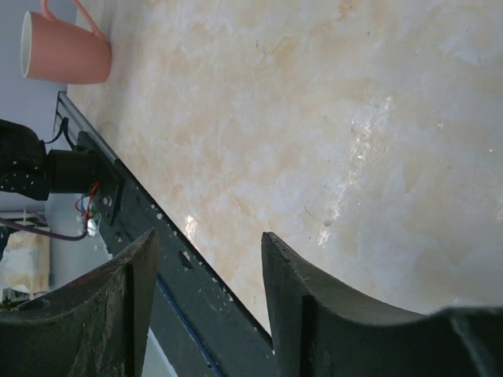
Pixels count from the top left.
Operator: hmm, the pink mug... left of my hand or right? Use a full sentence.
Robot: Relative to my fingers, the pink mug is on my left.
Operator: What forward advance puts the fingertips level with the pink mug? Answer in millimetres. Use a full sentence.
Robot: The pink mug lies ahead of the gripper tips, along the gripper axis, by 332 millimeters.
